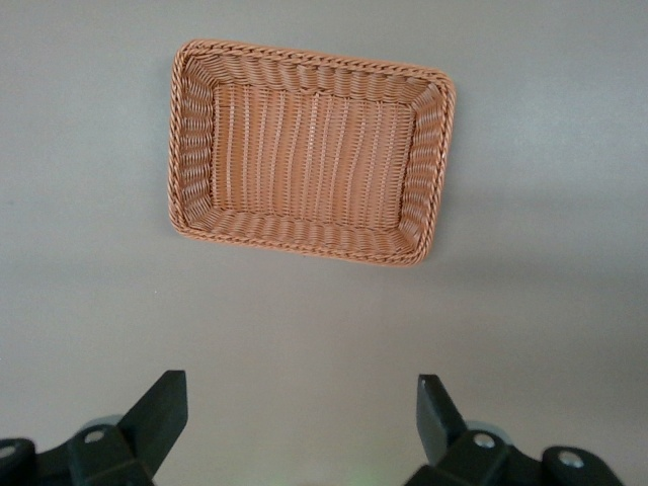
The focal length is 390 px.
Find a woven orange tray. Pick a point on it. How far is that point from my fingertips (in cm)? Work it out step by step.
Where the fingertips would meet: pixel (302, 395), depth ≈ 16.4 cm
Woven orange tray: pixel (307, 152), depth ≈ 54.4 cm
Ahead = object depth - fingertip depth = 54.4 - 16.4 = 38.0 cm
Right of the fingertips ≈ -1.7 cm
Down from the fingertips ≈ -19.4 cm
Straight-line distance = sqrt(ahead^2 + right^2 + down^2) = sqrt(38.0^2 + (-1.7)^2 + (-19.4)^2) = 42.7 cm
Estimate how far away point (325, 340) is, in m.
0.610
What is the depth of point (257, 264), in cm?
58.6
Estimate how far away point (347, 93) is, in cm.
51.9
